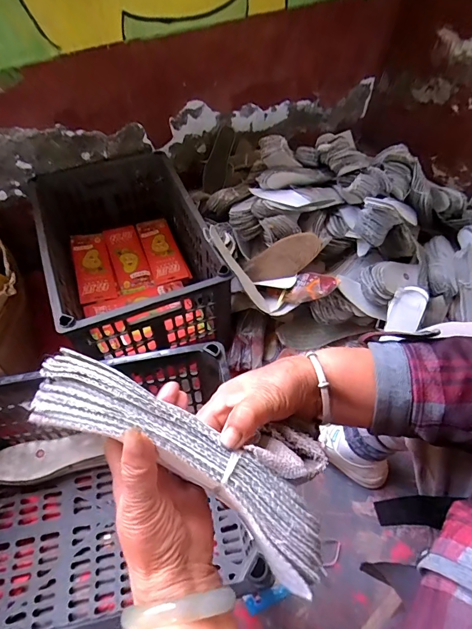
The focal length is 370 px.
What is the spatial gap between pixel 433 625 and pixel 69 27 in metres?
1.056

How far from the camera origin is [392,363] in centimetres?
32.0

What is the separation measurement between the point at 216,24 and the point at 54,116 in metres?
0.463

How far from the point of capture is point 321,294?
0.715m

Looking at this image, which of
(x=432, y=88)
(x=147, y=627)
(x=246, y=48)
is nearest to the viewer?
(x=147, y=627)

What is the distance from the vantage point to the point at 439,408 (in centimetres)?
30.7

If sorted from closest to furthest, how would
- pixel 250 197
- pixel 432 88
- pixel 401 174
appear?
pixel 401 174 < pixel 250 197 < pixel 432 88

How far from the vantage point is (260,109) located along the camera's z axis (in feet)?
3.931

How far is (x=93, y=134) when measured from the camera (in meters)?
0.945

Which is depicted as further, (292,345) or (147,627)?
(292,345)

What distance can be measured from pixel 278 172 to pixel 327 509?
0.726 meters

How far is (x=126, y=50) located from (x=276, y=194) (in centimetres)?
47.9

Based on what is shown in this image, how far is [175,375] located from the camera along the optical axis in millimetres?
683

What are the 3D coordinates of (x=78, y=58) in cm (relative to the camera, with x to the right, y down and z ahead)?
(-34.7, -56.3, 82.5)

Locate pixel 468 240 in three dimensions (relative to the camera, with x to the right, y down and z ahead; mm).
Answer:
(538, -171, 866)

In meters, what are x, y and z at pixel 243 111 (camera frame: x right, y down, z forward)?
(0.022, -0.637, 1.177)

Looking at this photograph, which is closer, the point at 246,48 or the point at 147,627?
the point at 147,627

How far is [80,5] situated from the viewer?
0.760m

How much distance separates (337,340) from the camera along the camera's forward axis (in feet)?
2.718

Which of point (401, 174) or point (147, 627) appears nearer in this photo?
point (147, 627)

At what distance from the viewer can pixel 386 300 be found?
76.1cm

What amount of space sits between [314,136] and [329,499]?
1.261m

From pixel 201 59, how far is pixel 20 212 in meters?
0.616
